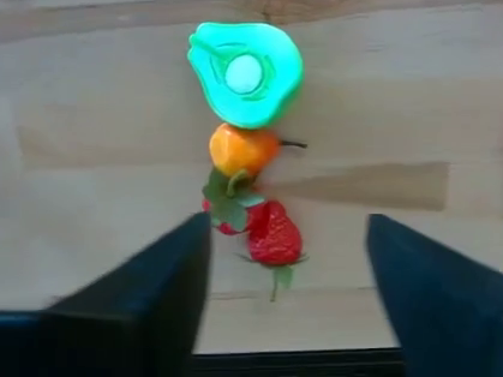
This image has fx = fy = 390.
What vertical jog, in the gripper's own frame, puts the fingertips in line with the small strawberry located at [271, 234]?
Move 53 mm down.

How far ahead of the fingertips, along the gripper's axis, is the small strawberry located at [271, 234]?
That'd be 89 mm.

